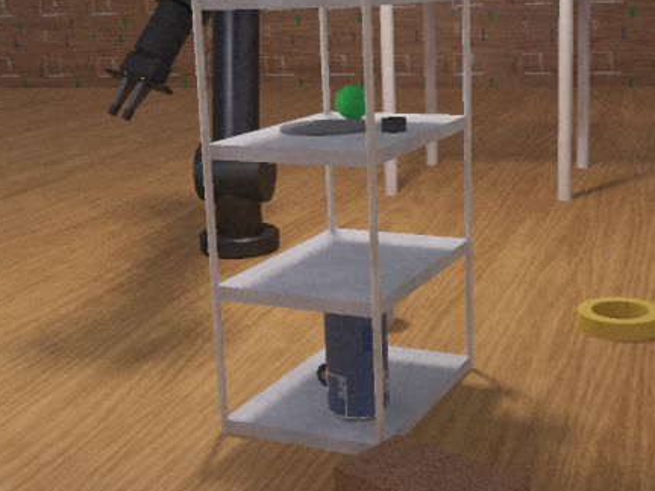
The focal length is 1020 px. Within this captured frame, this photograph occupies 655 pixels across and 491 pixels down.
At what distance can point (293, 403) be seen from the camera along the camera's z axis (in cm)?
112.1

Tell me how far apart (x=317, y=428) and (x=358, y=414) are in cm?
4.4

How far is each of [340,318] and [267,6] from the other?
0.318 metres

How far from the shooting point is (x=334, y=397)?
3.512ft

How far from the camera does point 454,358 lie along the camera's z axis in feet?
4.033

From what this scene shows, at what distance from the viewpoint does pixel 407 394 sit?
1130mm

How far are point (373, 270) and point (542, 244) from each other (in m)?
0.886

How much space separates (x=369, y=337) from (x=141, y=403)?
301 millimetres

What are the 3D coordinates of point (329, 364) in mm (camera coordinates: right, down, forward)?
(3, 123, 1066)

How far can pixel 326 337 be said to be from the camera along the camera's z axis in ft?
3.487

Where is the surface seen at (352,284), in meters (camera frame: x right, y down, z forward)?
(0.026, 0.039, 1.039)

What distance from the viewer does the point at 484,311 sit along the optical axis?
1442 millimetres

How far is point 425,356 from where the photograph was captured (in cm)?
123.9

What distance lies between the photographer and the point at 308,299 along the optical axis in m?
1.008
